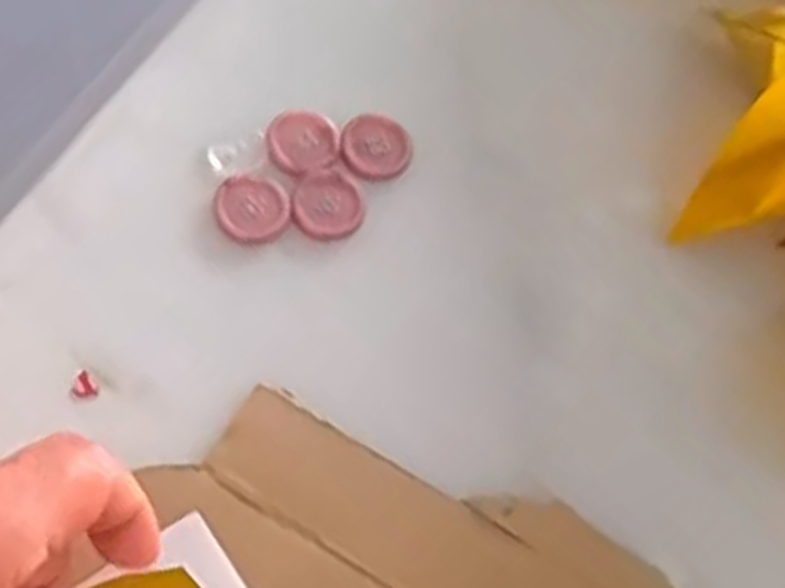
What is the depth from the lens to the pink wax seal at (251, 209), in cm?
38.1
